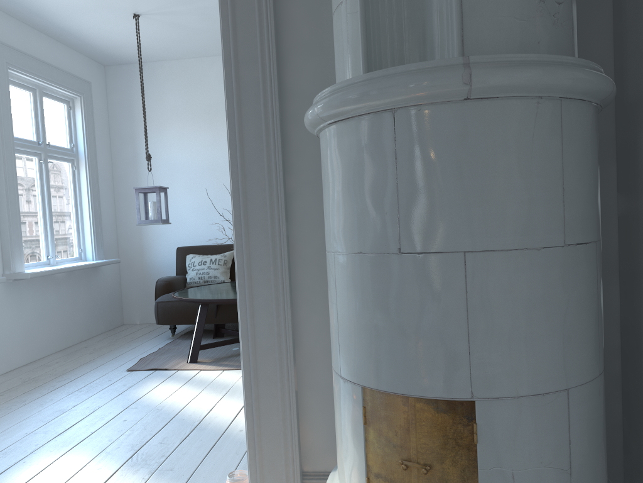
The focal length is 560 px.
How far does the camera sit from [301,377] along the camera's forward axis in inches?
73.9

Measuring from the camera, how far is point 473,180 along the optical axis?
116 centimetres

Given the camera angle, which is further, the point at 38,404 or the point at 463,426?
the point at 38,404

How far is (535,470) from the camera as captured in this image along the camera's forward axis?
1.19m

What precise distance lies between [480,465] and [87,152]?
17.1ft

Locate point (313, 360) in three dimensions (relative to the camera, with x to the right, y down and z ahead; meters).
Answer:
(-0.03, 0.36, 1.87)

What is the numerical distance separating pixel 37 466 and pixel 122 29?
152 inches

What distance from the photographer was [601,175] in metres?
1.73

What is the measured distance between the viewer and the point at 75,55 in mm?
5441

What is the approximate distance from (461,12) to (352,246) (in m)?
0.56

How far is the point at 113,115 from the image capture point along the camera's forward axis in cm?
603

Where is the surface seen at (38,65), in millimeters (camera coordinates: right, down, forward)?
(-2408, -1581, 4740)

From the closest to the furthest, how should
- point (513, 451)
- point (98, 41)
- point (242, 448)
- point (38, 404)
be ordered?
point (513, 451)
point (242, 448)
point (38, 404)
point (98, 41)

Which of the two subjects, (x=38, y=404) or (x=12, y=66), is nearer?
(x=38, y=404)

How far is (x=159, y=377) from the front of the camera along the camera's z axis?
388 cm

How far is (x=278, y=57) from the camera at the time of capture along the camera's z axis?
5.97ft

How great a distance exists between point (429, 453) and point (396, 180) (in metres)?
0.60

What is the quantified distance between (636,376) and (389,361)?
2.89ft

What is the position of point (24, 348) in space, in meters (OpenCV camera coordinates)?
(-2.39, 0.78, 4.49)

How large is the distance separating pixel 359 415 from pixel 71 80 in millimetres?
5006

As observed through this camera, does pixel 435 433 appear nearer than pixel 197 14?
Yes

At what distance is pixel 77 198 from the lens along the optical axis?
17.8ft

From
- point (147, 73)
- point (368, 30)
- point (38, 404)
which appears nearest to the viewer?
point (368, 30)
